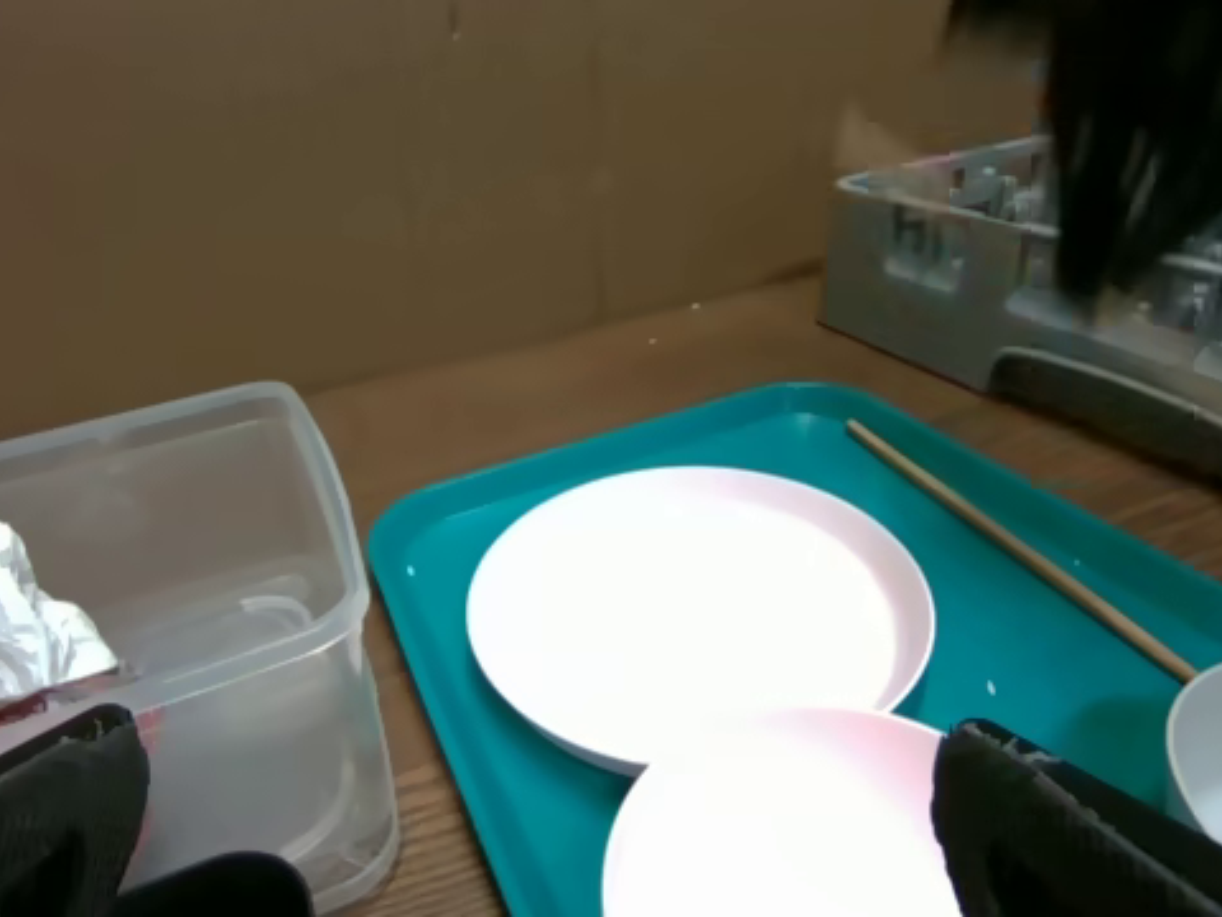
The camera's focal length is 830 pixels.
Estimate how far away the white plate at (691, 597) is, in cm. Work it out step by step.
True span ≈ 18.4 cm
Opposite edges: (480, 660), (907, 553)
Span in pixels = √((907 − 480)² + (660 − 553)²) = 440 px
Distance = focal length × true span ÷ span in pixels = 830 × 18.4 ÷ 440 = 34.7 cm
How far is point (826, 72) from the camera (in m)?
0.64
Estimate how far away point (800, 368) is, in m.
0.57
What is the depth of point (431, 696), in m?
0.31
